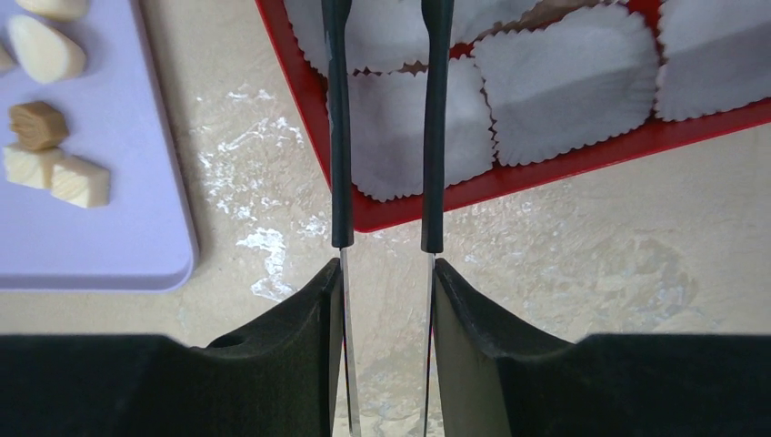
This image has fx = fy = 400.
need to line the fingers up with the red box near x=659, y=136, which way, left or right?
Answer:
Right.
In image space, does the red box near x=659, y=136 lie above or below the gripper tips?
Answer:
Above.
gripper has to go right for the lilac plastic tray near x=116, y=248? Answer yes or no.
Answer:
No.
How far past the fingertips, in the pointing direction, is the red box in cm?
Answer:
Approx. 6.5 cm.
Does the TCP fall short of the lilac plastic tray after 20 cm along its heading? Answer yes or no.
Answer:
No.
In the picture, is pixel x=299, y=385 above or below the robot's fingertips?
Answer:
Below.
